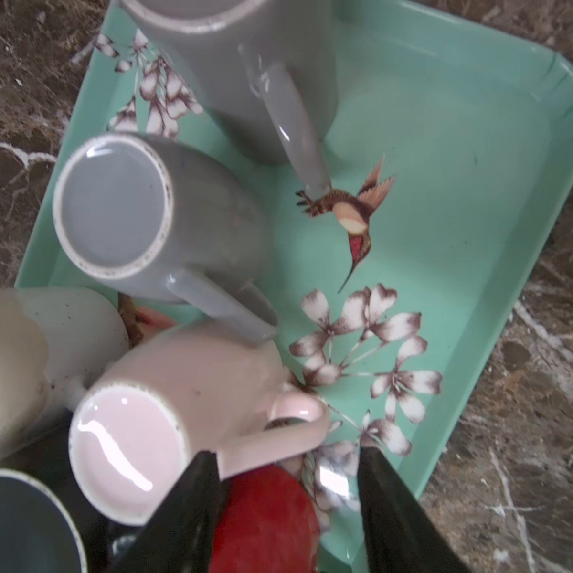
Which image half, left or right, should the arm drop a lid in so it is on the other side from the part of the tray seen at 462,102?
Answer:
Left
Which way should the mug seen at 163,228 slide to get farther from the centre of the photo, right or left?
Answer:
Left
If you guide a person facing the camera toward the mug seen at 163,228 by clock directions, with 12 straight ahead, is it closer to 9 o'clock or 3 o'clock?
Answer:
3 o'clock
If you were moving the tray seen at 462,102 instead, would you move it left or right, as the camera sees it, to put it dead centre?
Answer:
Left
